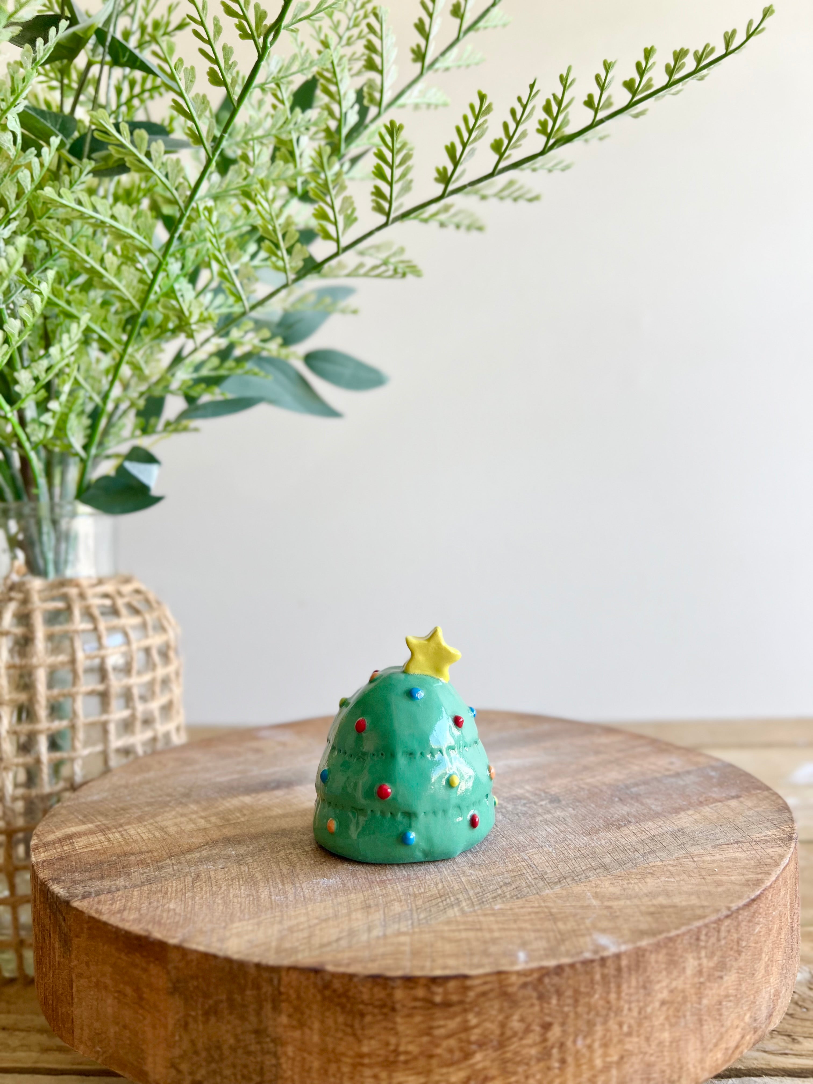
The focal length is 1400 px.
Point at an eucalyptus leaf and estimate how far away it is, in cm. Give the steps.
Position in the image: (280, 388)
Opposite edges: (230, 376), (341, 415)
Size in pixels = √((341 - 230)² + (415 - 376)²) = 118 px
Real size ≈ 5.4 cm
Distance = focal length · real size / size in pixels = 1400 · 5.4 / 118 = 64.1 cm
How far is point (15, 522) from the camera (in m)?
0.597
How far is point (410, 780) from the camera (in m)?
0.488
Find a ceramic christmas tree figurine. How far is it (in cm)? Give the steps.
Position in the image: (404, 765)
Opposite edges: (385, 861), (435, 629)
Size in pixels = √((435 - 385)² + (861 - 629)²) = 237 px
Real size ≈ 8.4 cm
Distance = focal length · real size / size in pixels = 1400 · 8.4 / 237 = 49.6 cm
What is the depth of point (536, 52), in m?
0.879
